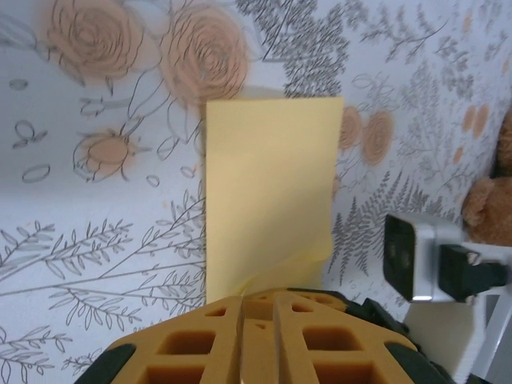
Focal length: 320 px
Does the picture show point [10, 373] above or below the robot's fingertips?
In the picture, point [10, 373] is below the robot's fingertips.
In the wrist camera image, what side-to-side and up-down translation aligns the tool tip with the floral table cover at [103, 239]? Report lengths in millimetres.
Roughly 61 mm to the left and 2 mm up.
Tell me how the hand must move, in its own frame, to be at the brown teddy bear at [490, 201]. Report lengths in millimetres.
The TCP reaches the brown teddy bear at [490, 201] after a tool-frame translation of 296 mm to the right, 108 mm down and 286 mm forward.
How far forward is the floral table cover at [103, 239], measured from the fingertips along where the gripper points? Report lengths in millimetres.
Around 33 mm forward.
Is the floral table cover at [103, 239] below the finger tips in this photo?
No.
